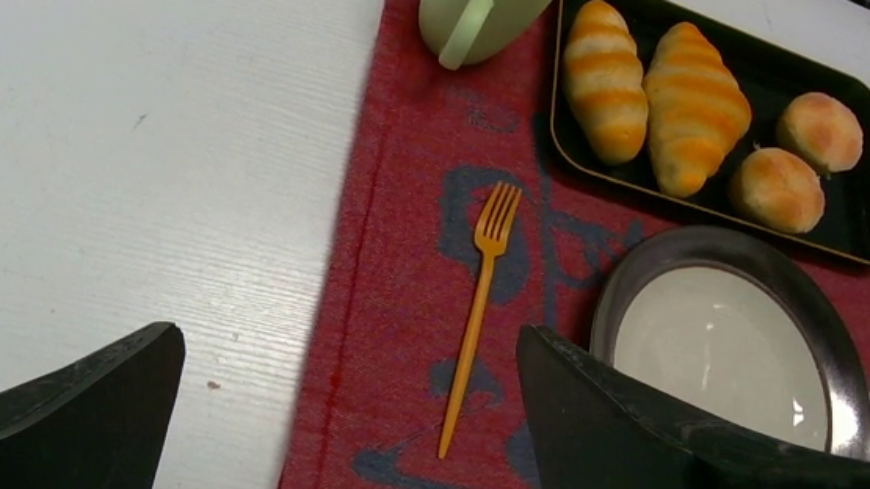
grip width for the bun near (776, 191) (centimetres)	6.7
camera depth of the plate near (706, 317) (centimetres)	42.6
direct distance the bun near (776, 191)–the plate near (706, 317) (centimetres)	10.6
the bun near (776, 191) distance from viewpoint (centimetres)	43.7
